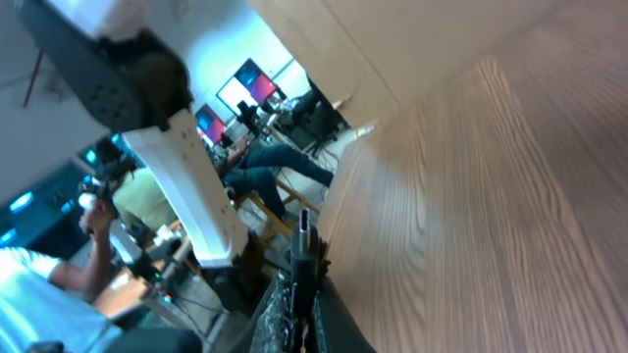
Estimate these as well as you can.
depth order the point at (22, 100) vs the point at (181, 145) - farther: The point at (22, 100)
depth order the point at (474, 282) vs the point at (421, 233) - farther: The point at (421, 233)
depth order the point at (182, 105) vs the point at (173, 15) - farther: The point at (173, 15)
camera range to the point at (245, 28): 390.6 cm
